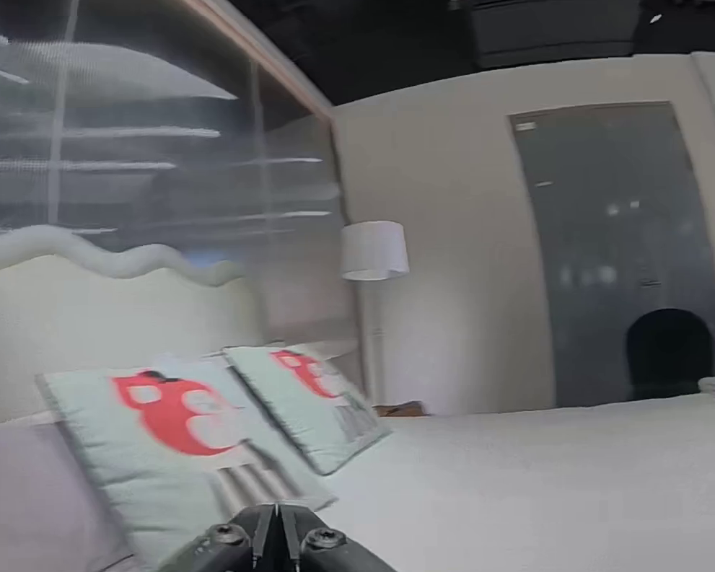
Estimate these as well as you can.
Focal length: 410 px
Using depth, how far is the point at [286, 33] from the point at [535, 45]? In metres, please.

They're about 2.24 m apart.

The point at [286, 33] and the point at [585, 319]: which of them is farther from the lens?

Probably the point at [286, 33].

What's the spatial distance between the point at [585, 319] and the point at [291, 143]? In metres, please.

The distance is about 2.30 m.

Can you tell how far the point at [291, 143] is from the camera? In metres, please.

I'd say 2.52 m.

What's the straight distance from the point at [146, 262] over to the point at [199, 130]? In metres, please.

That's roughly 0.76 m.

